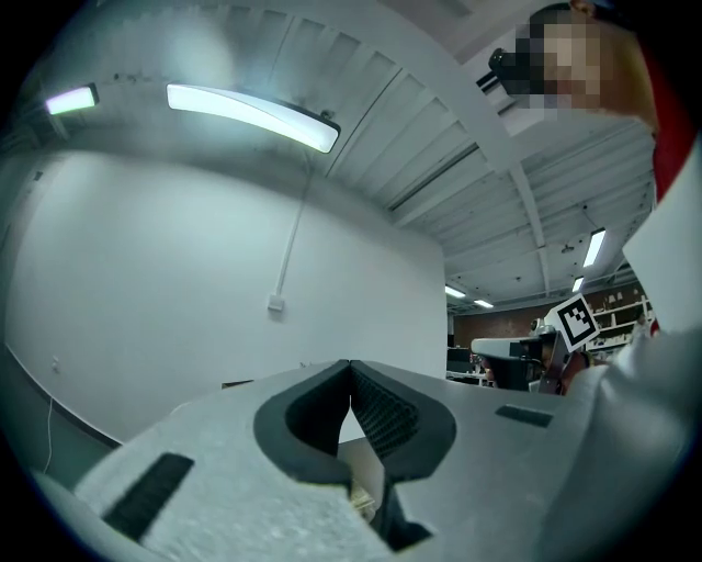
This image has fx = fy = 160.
Looking at pixel <251, 246> and pixel <405, 259>, the camera sits closer to pixel <251, 246>.
The range from the camera to pixel <476, 208> is 156cm.
Of pixel <201, 212> and pixel <366, 420>, the more distant from the viewpoint is pixel <201, 212>.
Between pixel <325, 249> and pixel <476, 208>, the distance is 179cm.
The distance of pixel <201, 212> from pixel <251, 246> is about 47cm.
Looking through the camera, pixel <202, 238> is about 86cm away.
The camera sees pixel <325, 249> at a depth of 130cm.
